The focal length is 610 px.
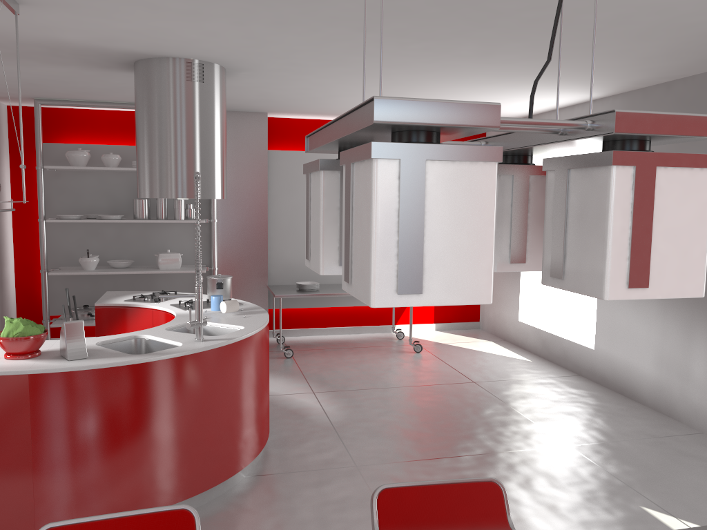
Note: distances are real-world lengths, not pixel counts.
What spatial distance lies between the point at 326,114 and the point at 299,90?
1498mm

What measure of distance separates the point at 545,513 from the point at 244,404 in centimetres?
176

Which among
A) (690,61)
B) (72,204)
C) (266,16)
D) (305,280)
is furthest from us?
(305,280)

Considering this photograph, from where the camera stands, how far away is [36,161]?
236 inches

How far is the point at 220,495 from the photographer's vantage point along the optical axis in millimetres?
3434

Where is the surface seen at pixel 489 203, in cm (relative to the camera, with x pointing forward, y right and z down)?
(47, 10, -5)

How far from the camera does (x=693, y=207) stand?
1.69ft

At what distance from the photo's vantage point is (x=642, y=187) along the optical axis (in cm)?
50

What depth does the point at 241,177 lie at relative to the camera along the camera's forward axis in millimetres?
6730

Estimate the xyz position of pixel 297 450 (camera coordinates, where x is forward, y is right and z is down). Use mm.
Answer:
(4060, -369, 1229)

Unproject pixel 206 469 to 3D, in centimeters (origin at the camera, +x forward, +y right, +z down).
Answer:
(327, -78, 109)

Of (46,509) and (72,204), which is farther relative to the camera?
(72,204)

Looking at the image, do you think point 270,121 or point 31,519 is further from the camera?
point 270,121

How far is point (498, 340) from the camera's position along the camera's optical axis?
7.35 m

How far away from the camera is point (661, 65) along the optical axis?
421 cm

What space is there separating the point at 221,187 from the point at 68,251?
2.89 m

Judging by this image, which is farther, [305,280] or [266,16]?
[305,280]

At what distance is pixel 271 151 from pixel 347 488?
14.0ft

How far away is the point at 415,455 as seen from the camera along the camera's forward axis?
13.1 feet

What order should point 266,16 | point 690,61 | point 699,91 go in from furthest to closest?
point 699,91 > point 690,61 > point 266,16

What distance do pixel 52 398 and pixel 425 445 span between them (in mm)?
2397

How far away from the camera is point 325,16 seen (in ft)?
10.4

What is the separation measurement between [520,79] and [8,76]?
13.2 ft
